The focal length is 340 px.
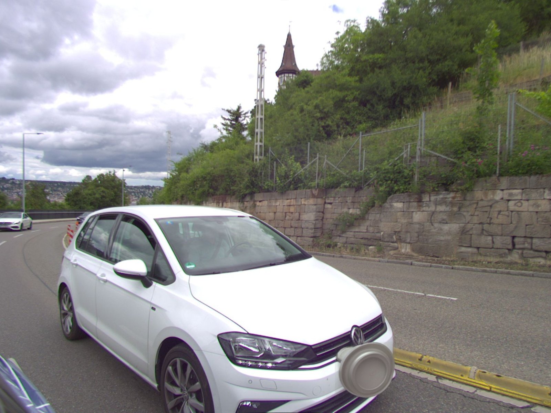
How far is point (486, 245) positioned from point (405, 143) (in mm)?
5379

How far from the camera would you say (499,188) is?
848 cm

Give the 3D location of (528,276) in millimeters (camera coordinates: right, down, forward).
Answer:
(5720, 1529, 7579)

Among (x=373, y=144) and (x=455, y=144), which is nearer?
(x=455, y=144)

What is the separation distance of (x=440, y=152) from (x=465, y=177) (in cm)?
142

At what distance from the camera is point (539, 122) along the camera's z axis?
10.1 m

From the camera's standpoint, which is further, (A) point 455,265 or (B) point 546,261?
(A) point 455,265

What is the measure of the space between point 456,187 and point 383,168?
2.41 metres

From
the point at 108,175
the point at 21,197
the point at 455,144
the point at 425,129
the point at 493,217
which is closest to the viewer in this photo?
the point at 493,217

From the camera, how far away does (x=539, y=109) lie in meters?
8.71

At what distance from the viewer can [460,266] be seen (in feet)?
28.4

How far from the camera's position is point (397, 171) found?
10.9 m

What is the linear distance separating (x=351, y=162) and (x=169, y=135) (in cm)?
2451

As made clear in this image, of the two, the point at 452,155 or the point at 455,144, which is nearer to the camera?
the point at 452,155

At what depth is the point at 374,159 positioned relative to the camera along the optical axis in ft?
43.6

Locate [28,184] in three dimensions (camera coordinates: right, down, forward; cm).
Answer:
(-3559, -313, 5071)

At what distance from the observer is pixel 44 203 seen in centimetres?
5213

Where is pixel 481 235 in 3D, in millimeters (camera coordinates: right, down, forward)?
(5386, 743, 8776)

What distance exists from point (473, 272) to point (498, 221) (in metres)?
1.42

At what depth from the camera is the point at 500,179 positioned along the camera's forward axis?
8581mm

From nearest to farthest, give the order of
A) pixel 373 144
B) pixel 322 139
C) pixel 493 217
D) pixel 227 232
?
pixel 227 232 < pixel 493 217 < pixel 373 144 < pixel 322 139

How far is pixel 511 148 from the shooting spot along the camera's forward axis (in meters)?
9.13

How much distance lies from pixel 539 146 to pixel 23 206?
57910 mm
